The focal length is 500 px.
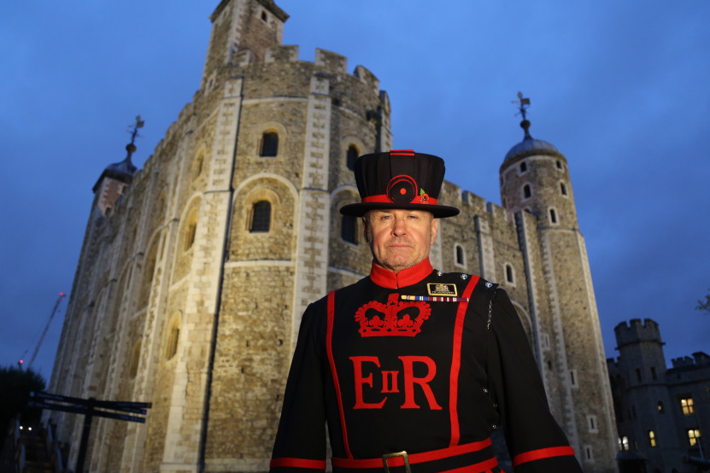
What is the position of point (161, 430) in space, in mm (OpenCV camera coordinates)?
(-4804, 4821, 12456)

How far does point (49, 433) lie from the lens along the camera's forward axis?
2359cm

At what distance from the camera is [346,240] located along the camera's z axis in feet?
48.4

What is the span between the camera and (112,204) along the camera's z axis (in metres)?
32.4

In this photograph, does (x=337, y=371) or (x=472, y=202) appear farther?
(x=472, y=202)

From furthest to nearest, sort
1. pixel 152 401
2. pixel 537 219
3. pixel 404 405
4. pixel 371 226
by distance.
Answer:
pixel 537 219, pixel 152 401, pixel 371 226, pixel 404 405

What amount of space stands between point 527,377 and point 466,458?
41 centimetres

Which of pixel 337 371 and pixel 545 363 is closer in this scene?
pixel 337 371

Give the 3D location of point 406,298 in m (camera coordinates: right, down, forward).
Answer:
(0.23, 0.28, 2.27)

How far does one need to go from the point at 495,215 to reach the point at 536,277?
3743 millimetres

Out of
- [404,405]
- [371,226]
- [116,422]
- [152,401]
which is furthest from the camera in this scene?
[116,422]

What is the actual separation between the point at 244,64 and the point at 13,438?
1839 cm

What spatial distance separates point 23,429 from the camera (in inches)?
1018

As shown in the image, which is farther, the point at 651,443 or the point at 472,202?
the point at 651,443

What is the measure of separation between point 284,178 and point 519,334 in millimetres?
13033

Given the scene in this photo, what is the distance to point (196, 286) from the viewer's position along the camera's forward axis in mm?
13353

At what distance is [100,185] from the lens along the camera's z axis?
109ft

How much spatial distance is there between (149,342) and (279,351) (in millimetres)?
4701

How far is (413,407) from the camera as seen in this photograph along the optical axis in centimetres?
201

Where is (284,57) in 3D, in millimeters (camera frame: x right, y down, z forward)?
(-2404, -6064, 16635)

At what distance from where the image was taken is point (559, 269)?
25977 millimetres

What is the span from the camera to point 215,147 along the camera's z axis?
15.3m

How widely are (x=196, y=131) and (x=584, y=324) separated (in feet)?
65.9
